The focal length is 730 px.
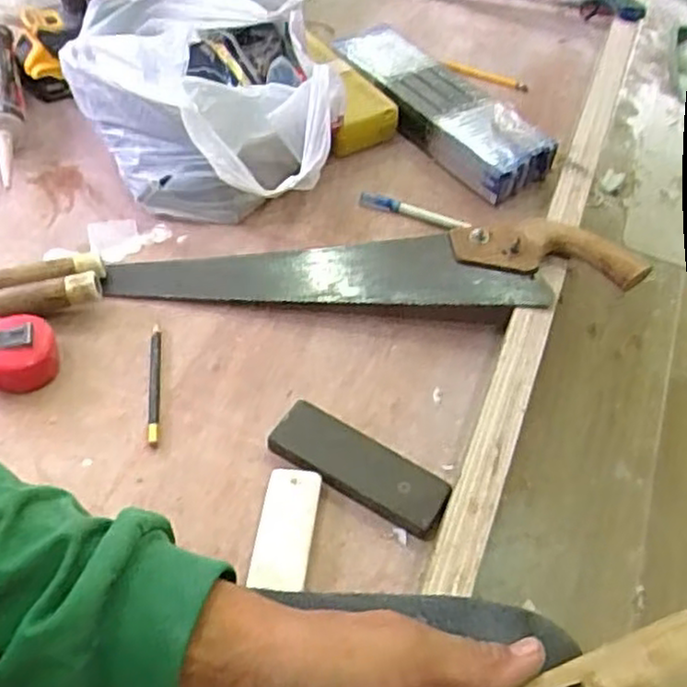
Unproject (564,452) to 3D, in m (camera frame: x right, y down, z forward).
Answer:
(0.331, 0.163, 1.087)

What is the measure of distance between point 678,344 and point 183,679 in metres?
1.14

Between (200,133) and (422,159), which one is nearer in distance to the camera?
(200,133)

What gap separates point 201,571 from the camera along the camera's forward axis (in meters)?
0.34

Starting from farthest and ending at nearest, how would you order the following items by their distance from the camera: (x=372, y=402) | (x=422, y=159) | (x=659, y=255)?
1. (x=659, y=255)
2. (x=422, y=159)
3. (x=372, y=402)

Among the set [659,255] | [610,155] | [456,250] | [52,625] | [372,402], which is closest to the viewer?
[52,625]

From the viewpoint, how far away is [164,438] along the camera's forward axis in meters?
0.62

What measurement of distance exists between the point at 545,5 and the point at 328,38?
36.2 centimetres

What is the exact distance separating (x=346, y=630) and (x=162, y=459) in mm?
319

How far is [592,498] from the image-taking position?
1041mm

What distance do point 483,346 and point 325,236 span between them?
22.2cm

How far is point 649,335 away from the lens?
1259 mm

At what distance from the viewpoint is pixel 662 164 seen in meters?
1.63

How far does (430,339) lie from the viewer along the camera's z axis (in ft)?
2.34

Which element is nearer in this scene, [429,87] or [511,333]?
[511,333]

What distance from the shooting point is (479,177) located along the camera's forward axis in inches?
33.51

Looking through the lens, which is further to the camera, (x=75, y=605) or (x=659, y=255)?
(x=659, y=255)

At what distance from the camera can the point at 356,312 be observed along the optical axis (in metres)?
0.72

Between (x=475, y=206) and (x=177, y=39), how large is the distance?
1.230ft

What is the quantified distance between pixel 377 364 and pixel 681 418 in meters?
0.69

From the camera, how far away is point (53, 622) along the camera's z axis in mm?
314

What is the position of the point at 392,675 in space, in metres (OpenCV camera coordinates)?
(0.021, 0.140, 0.307)

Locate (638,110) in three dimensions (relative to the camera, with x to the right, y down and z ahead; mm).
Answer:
(715, -563, 1762)
